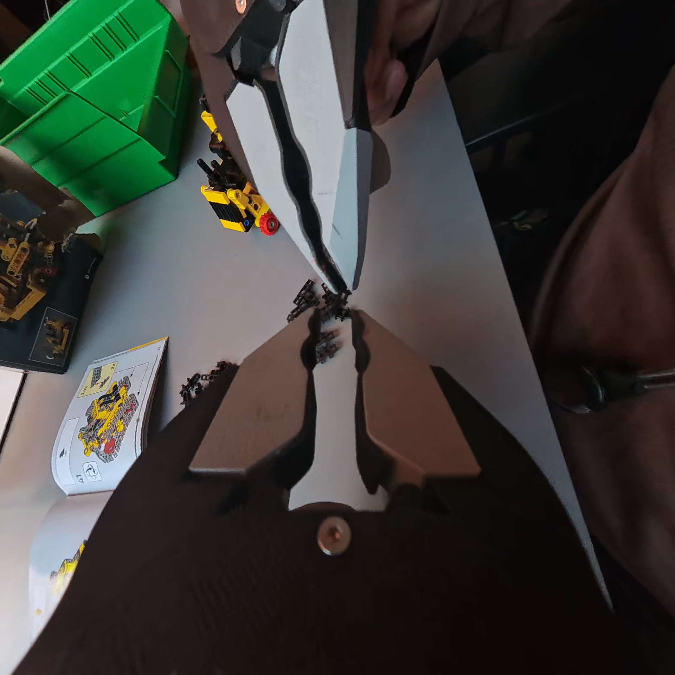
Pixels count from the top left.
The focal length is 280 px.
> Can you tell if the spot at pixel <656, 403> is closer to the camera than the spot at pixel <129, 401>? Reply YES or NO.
YES
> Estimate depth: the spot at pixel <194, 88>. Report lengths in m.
0.37
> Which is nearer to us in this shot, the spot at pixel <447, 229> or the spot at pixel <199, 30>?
spot at pixel <199, 30>
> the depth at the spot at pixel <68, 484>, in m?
0.23
